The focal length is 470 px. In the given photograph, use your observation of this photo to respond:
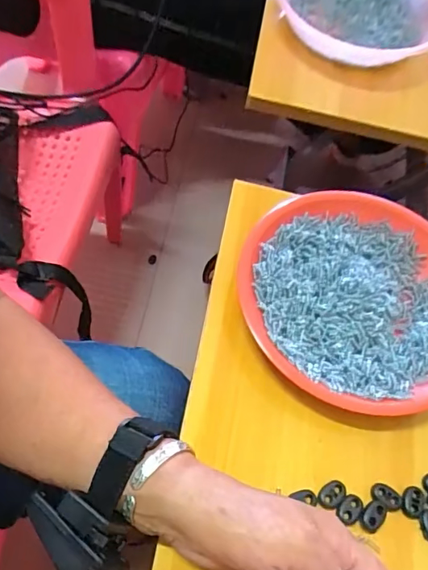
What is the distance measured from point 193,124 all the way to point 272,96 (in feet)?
2.299

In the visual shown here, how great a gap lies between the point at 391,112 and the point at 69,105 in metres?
0.433

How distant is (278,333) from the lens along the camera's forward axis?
35.2 cm

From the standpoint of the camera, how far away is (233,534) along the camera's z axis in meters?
0.214

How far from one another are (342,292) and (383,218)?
3.57 inches

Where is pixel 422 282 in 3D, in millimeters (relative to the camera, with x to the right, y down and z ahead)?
(173, 4, 417)

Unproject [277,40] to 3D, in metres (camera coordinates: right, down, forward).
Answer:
(0.063, -0.250, 0.570)

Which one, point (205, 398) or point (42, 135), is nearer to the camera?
point (205, 398)

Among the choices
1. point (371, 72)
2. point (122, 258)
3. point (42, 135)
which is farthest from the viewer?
point (122, 258)

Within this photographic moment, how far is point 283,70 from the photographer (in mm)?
564

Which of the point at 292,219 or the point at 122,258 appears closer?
the point at 292,219

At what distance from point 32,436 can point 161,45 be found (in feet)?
2.441

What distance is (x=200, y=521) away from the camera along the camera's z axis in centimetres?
22.2

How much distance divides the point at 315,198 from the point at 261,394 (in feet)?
0.577

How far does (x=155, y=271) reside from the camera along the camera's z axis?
1.005 meters

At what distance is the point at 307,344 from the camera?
35.9 cm

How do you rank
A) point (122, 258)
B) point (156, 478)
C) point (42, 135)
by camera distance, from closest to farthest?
point (156, 478), point (42, 135), point (122, 258)

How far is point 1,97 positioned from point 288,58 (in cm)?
40.8

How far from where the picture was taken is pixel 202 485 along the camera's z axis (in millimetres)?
234

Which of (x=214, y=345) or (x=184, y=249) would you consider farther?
(x=184, y=249)

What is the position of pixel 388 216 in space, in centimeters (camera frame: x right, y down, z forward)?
(14.7, -5.1, 43.4)

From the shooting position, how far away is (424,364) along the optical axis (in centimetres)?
36.5

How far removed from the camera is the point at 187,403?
34.7 centimetres
